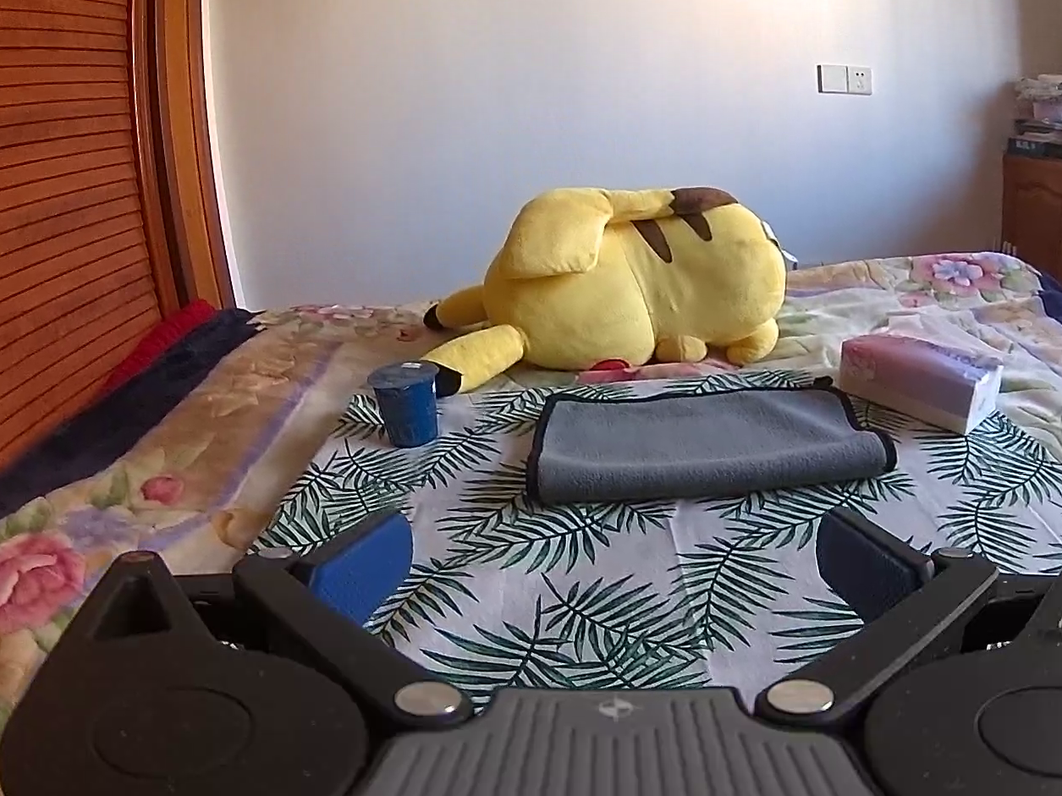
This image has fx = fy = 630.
Operator: Pushing the tissue pack located at [921, 378] rightward: does that bring it nearer the image centre?
Robot: No.
Operator: In a swap of the tissue pack located at [921, 378] and the blue cup located at [404, 403], is the tissue pack located at [921, 378]'s trip across the image toward the right or left?
Robot: Left.
Operator: Horizontally in the camera view, the space between the yellow plush toy located at [637, 288] and the blue cup located at [404, 403] lies on which side of the blue cup located at [404, 403], right or left?
Robot: Right.
